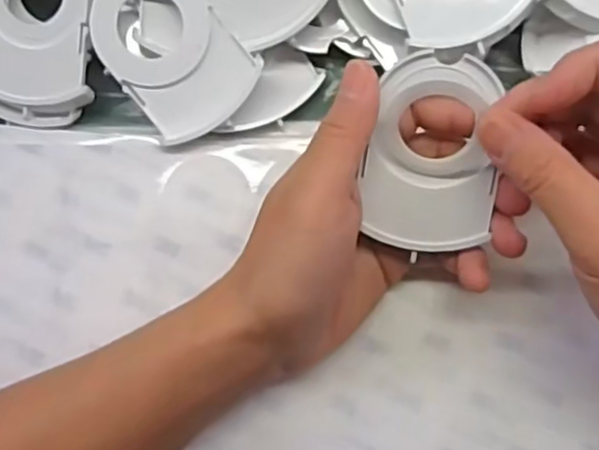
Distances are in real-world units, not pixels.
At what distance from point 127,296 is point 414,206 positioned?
136 mm

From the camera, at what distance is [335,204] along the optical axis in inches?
9.68

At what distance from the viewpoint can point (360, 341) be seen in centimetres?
30.4

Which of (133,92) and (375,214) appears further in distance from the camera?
(133,92)

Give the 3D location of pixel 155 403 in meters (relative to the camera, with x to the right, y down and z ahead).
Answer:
(-0.053, 0.066, 0.262)

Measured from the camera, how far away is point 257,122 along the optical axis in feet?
1.059

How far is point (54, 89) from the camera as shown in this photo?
0.326 metres

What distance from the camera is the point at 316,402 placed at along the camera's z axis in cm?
30.2

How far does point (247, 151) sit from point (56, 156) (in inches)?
3.59

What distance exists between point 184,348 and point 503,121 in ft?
0.465

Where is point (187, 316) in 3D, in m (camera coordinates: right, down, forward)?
(-0.042, 0.035, 0.268)

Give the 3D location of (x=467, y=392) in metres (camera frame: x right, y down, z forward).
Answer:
(0.072, 0.072, 0.298)

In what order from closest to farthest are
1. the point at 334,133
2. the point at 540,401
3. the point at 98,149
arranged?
1. the point at 334,133
2. the point at 540,401
3. the point at 98,149

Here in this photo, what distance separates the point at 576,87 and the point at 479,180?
0.056 meters

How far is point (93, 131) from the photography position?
334 mm

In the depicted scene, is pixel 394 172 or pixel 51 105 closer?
pixel 394 172

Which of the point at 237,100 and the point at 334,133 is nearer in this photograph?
the point at 334,133

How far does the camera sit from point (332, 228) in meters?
0.245

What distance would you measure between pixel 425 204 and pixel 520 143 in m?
0.049

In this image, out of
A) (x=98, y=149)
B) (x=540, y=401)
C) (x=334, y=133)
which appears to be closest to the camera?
(x=334, y=133)

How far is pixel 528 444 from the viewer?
0.294 meters

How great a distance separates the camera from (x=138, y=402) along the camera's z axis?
0.854 ft

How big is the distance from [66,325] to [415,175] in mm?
169
